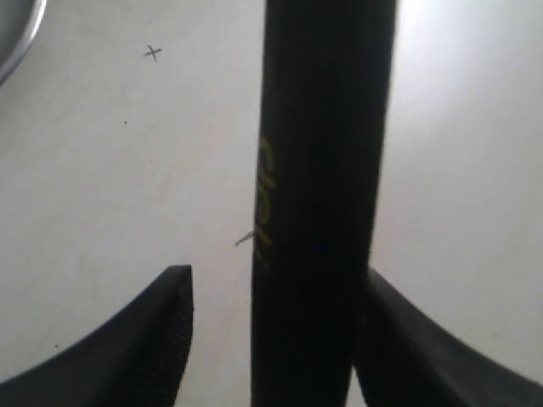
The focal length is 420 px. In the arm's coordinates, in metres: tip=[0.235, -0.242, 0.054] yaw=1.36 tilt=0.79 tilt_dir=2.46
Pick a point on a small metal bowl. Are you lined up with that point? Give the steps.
Small metal bowl: pixel (21, 16)
Going straight down, the gripper lands at: (202, 305)
Gap right in the picture ≈ -0.089 m
Gap up in the picture ≈ 0.119 m
Picture right, in the arm's axes = (cos(yaw), sin(yaw)) = (cos(1.36), sin(1.36)) = (0.209, 0.978)
Picture up, in the arm's axes = (-sin(yaw), cos(yaw)) = (-0.978, 0.209)
Move = gap right × picture right + gap up × picture up = -0.089 × (0.209, 0.978) + 0.119 × (-0.978, 0.209) = (-0.135, -0.062) m
Goal = tip + move = (0.235, -0.242) + (-0.135, -0.062) = (0.100, -0.304) m
Distance to move = √((-0.135)² + (-0.062)²) = 0.149 m
Lined up (within 0.02 m)? 0.149 ≥ 0.02, so no
